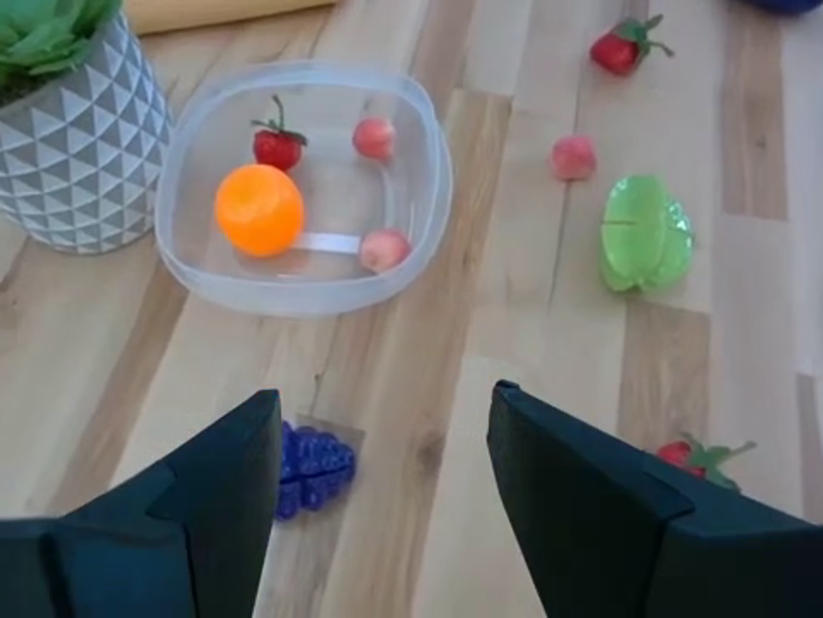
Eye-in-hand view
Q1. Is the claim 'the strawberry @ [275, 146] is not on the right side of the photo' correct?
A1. yes

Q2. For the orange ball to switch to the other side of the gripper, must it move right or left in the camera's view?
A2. right

